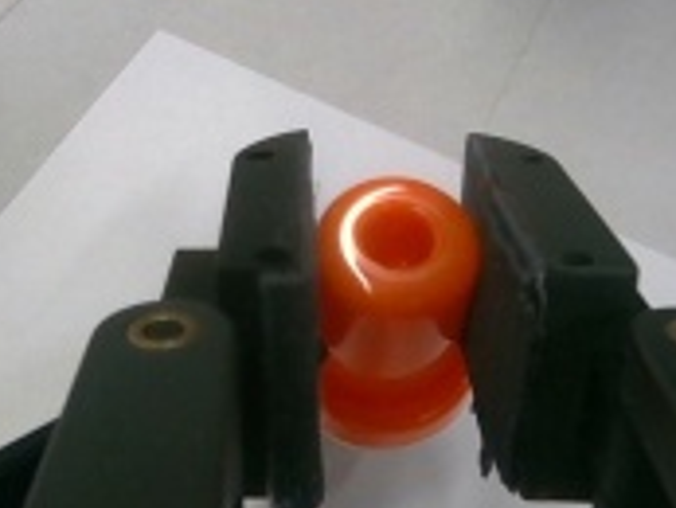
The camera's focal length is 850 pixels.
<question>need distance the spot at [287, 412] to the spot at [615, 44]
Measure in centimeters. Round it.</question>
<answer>roughly 14 cm</answer>
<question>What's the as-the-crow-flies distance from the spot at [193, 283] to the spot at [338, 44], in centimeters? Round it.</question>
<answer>roughly 10 cm</answer>
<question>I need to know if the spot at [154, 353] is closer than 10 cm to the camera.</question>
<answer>yes</answer>
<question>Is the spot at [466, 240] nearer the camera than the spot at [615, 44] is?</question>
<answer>yes</answer>
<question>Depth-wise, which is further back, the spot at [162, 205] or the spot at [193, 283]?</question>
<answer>the spot at [162, 205]</answer>
